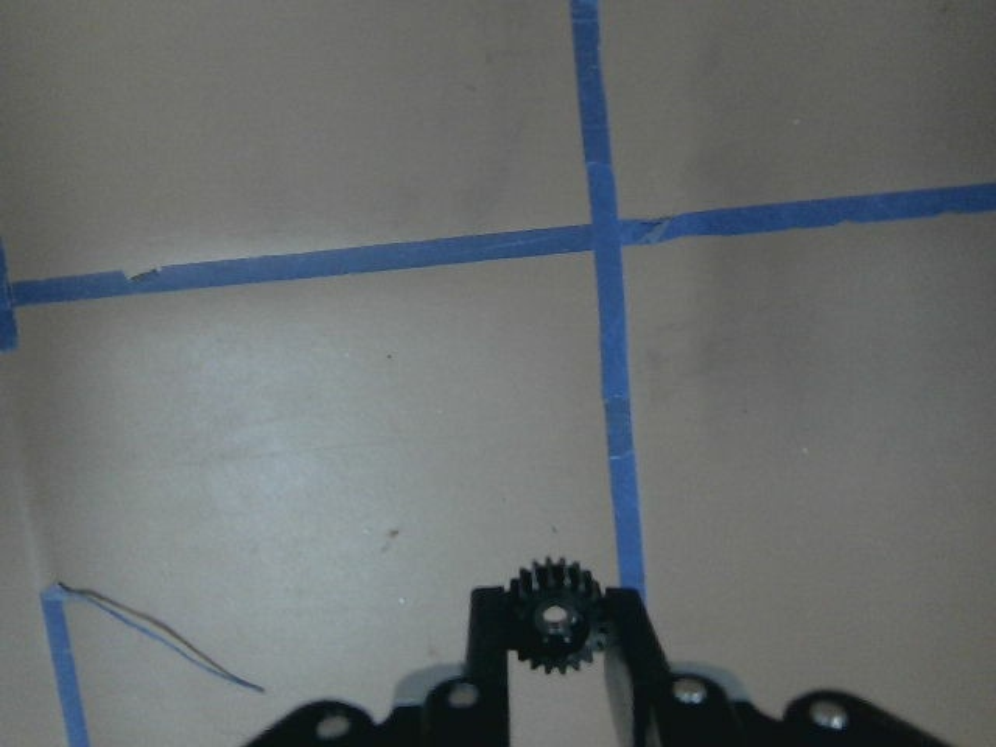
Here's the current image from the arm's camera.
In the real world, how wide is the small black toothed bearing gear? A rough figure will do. About 2 cm.
